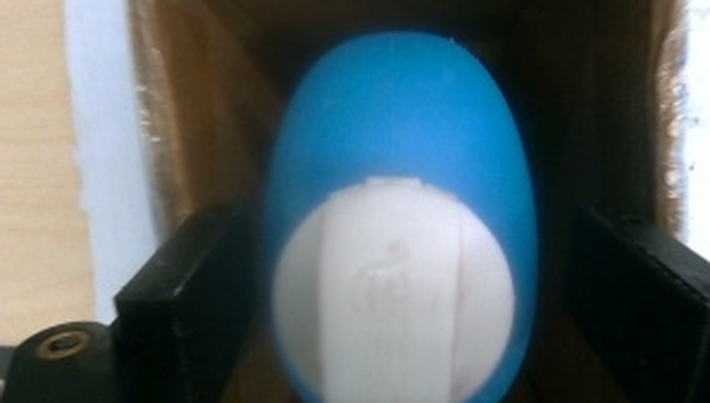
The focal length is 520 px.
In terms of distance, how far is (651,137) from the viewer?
0.309 ft

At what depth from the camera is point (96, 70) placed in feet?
0.926

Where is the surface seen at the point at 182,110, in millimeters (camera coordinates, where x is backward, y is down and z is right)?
(-109, -19, -36)

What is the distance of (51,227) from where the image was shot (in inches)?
11.92

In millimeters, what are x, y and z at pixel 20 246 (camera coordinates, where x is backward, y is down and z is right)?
(-309, 27, -200)

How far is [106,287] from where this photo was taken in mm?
290

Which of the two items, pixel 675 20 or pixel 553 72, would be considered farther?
pixel 553 72

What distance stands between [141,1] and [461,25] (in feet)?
0.422

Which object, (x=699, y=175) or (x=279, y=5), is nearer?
(x=279, y=5)

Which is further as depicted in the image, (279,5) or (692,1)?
(692,1)

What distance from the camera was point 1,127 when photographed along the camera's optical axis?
0.305 meters

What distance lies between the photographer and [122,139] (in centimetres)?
28.2

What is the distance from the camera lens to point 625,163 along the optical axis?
0.088m

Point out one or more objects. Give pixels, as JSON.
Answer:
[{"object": "white cap", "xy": [396, 292]}]

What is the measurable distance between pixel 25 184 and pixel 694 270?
33.6cm

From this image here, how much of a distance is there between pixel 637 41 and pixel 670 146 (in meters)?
0.021

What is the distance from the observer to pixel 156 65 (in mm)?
102

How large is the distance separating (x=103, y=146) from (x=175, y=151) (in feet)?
0.673
